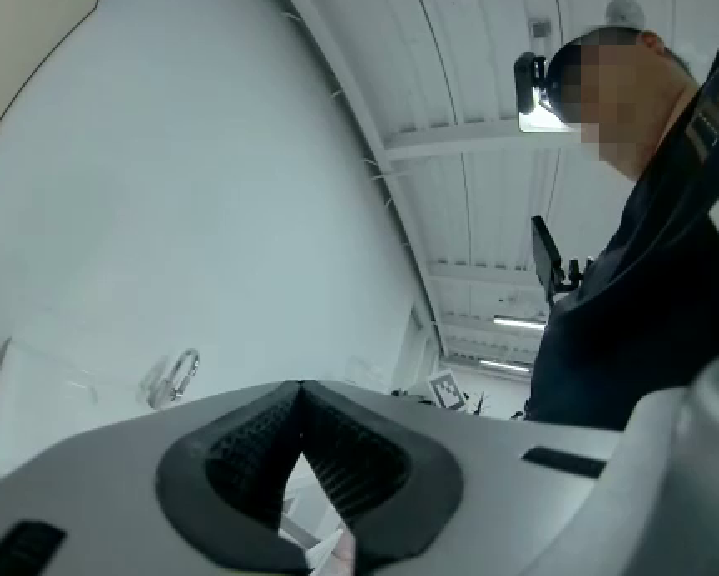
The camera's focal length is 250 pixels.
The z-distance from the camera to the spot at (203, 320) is 905 millimetres.
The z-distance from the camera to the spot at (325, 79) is 1430 millimetres.
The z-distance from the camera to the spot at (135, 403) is 652 millimetres.
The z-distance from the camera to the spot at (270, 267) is 1212 millimetres.
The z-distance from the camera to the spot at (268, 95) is 1025 millimetres.
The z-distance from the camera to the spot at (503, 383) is 6047 millimetres.
